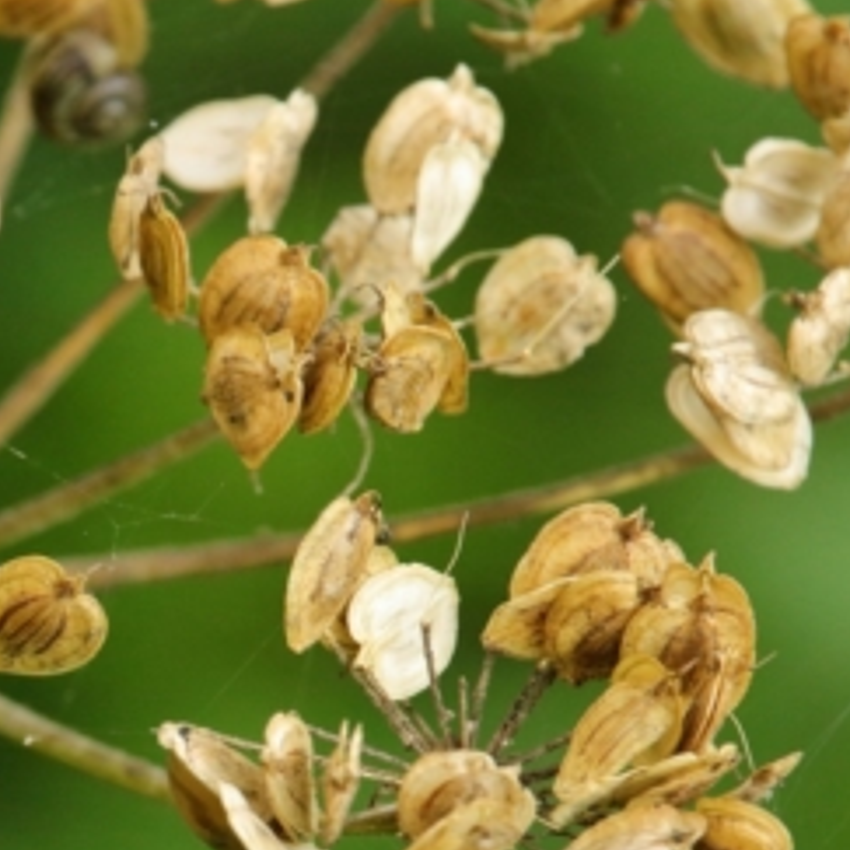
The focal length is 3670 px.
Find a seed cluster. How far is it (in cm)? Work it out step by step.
Position in the image: (512, 795)
Edge pixels: (169, 725), (785, 830)
Span in the image = sqrt((785 - 169)^2 + (830 - 725)^2) = 625 px
Real span ≈ 2.7 cm
Distance = focal length * real span / span in the image = 3670 * 2.7 / 625 = 15.9 cm
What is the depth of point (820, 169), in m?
0.187
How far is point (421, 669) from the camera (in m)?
0.164
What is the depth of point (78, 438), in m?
0.232
